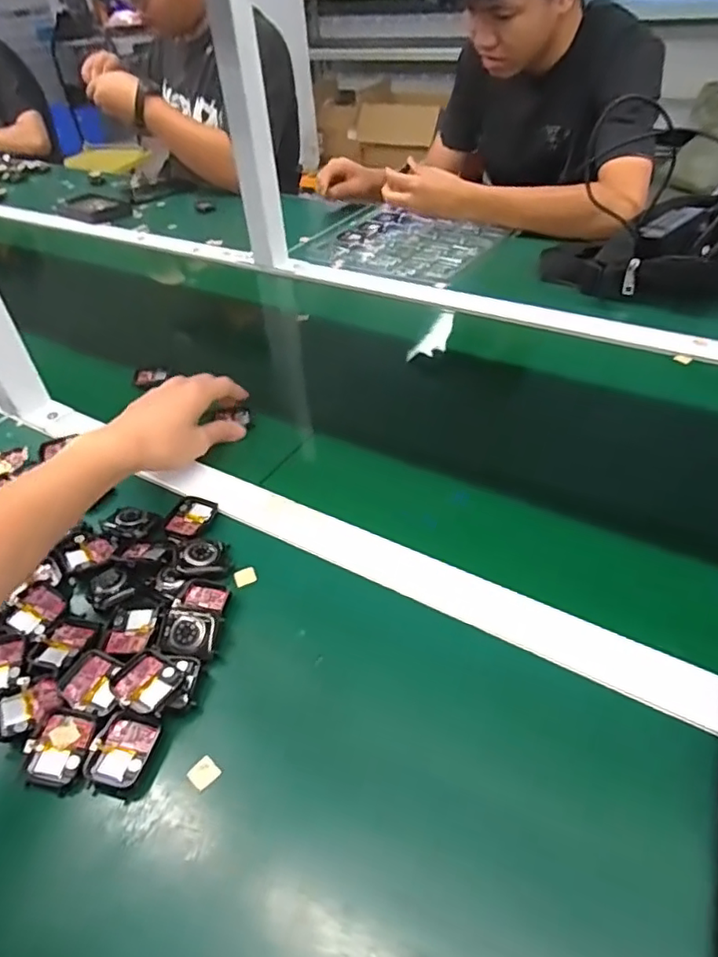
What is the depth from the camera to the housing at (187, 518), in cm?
49.9
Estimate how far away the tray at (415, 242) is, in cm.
95.5
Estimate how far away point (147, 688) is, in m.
0.374
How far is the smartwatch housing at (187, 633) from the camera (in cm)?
40.7
